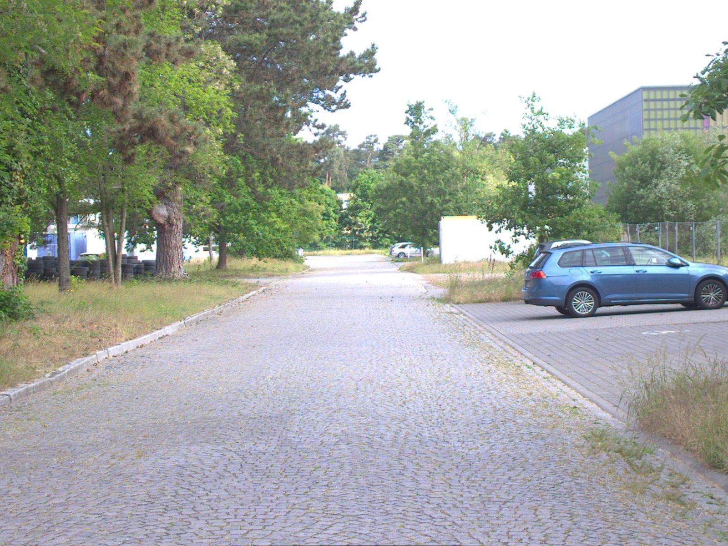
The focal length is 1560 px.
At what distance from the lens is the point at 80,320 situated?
83.9 feet

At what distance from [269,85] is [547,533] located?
125 ft

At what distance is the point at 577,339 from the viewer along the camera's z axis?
977 inches

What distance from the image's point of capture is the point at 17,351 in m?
20.8

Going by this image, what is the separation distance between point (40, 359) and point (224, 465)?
9.64 meters

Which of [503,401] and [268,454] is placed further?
[503,401]

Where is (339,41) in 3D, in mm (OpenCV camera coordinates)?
(-735, -6821, 46250)

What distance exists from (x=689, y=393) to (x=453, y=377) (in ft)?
18.2

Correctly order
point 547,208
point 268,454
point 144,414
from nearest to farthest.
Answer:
point 268,454
point 144,414
point 547,208

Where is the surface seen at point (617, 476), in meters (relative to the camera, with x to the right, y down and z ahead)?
(1.62, 1.29, 10.01)

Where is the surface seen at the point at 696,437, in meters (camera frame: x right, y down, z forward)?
(2.36, 1.16, 11.10)

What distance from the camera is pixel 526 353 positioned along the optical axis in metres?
22.6

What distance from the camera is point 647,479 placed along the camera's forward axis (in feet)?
32.7

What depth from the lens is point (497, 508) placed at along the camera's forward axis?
8.92 m

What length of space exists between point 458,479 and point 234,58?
35.5 meters

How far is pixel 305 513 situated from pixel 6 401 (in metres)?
7.86

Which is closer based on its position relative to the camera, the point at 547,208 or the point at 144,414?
the point at 144,414

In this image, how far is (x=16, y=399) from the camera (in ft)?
53.3

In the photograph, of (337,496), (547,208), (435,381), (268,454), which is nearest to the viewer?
(337,496)

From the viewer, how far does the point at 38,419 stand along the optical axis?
47.3ft

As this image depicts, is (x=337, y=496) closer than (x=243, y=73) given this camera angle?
Yes

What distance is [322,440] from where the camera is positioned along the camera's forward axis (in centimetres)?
1207

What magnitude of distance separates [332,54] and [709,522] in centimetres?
3878
